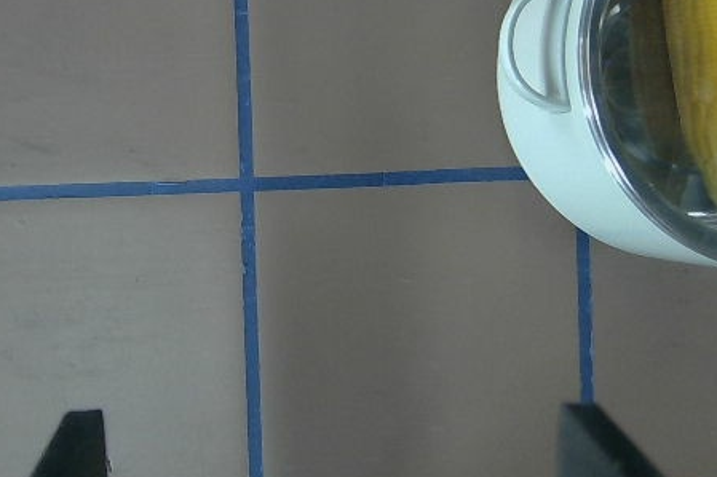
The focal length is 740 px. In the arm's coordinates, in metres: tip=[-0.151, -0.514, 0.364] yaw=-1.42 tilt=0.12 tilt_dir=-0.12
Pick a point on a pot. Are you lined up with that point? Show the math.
Pot: pixel (551, 158)
Going straight down, the gripper lands at: (270, 245)
Error right in the picture ≈ 0.167 m
Error up in the picture ≈ 0.058 m
Picture right, in the arm's axes = (cos(yaw), sin(yaw)) = (cos(-1.42), sin(-1.42)) = (0.150, -0.989)
Picture up, in the arm's axes = (-sin(yaw), cos(yaw)) = (0.989, 0.150)
Move = error right × picture right + error up × picture up = 0.167 × (0.150, -0.989) + 0.058 × (0.989, 0.150) = (0.082, -0.156) m
New position = tip + move = (-0.151, -0.514) + (0.082, -0.156) = (-0.069, -0.670) m
Distance to move = √(0.082² + (-0.156)²) = 0.176 m
Lined up (within 0.02 m)? 0.176 ≥ 0.02, so no
